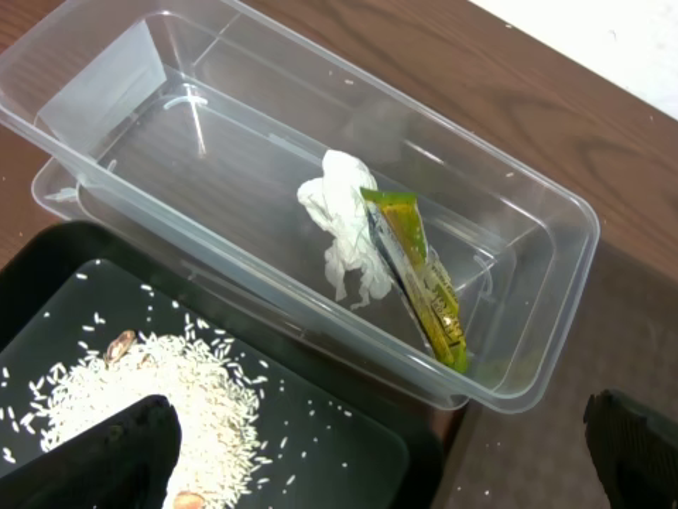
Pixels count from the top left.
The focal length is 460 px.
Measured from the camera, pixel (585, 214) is 252 millimetres away.
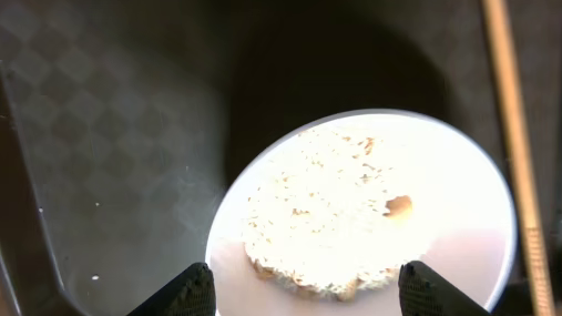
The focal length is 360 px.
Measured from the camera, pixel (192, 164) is 168 millimetres away.
